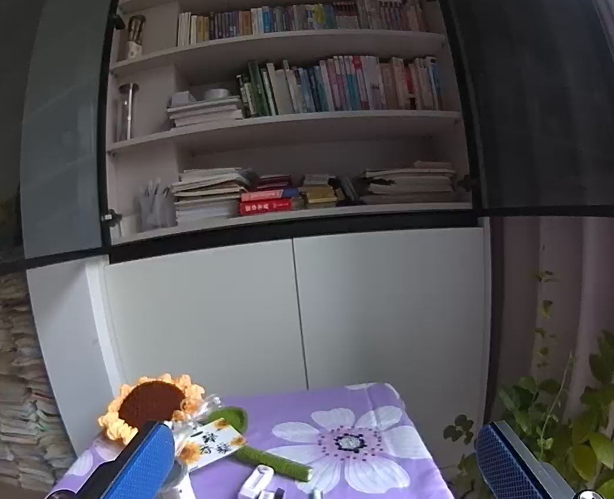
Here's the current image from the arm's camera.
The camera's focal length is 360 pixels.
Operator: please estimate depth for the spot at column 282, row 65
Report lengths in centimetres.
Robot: 102.1 cm.
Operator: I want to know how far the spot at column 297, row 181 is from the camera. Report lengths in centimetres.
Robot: 108.7 cm.
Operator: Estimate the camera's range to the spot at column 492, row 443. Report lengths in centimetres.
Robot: 8.5 cm.
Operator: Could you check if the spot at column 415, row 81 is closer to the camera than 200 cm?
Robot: Yes.
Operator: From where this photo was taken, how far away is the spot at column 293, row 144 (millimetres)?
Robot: 1178 mm.
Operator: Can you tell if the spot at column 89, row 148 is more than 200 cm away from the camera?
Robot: No.
